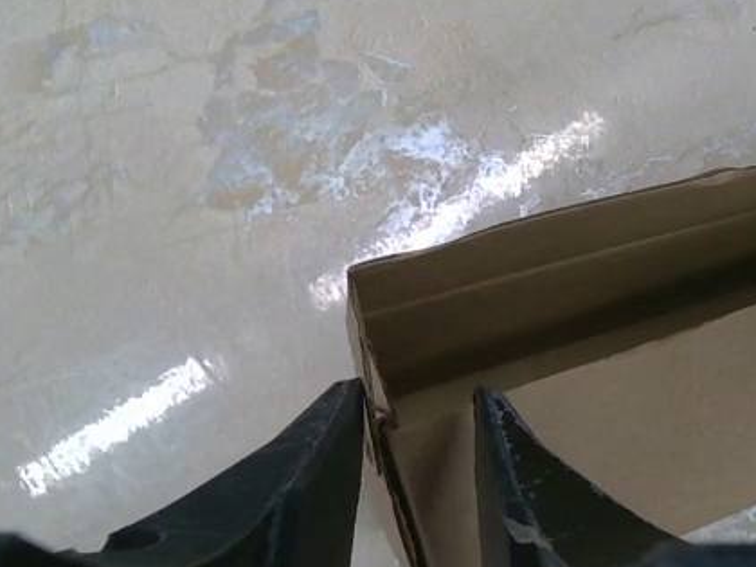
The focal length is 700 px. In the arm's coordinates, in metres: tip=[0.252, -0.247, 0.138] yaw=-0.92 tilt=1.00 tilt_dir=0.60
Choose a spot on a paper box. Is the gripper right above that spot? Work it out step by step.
Paper box: pixel (679, 369)
Spot straight below the gripper: (405, 400)
Offset right in the image ≈ 0.069 m
Offset up in the image ≈ 0.009 m
Image right, in the arm's axes = (cos(yaw), sin(yaw)) = (cos(-0.92), sin(-0.92)) = (0.606, -0.796)
Image up, in the arm's axes = (-sin(yaw), cos(yaw)) = (0.796, 0.606)
Move = offset right × image right + offset up × image up = 0.069 × (0.606, -0.796) + 0.009 × (0.796, 0.606) = (0.049, -0.049) m
New position = tip + move = (0.252, -0.247) + (0.049, -0.049) = (0.301, -0.296) m
Length of the move = √(0.049² + (-0.049)²) = 0.069 m
Lined up (within 0.02 m)? 0.069 ≥ 0.02, so no
